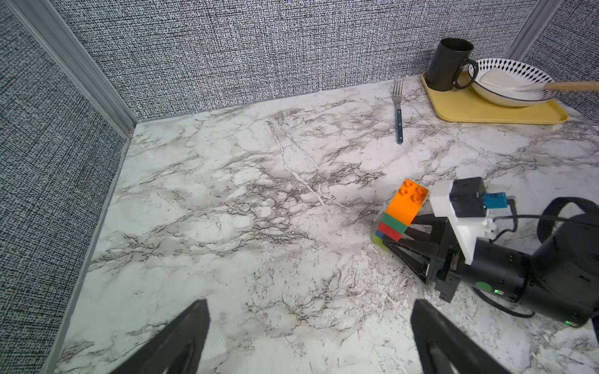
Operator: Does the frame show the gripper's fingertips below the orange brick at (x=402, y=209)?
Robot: yes
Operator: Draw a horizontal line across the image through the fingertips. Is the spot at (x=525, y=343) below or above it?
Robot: below
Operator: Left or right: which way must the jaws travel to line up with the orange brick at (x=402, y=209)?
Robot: right
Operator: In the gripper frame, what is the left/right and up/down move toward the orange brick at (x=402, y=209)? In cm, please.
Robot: right 11.7 and down 4.6
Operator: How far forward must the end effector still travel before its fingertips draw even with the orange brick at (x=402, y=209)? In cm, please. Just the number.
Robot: 15.5
